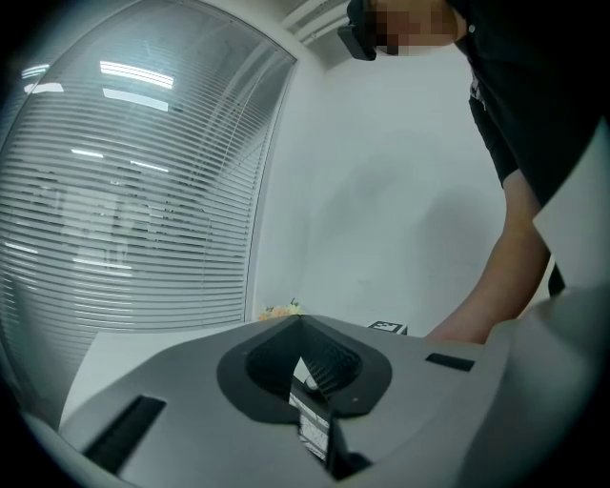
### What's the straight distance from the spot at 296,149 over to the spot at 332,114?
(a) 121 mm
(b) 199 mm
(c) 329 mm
c

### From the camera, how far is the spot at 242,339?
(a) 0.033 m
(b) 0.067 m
b

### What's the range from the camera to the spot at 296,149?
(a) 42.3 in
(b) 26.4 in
b

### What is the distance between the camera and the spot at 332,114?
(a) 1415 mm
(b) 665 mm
b

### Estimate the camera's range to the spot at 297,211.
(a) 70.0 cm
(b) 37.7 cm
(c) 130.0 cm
a

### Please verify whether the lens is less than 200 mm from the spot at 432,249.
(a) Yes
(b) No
b

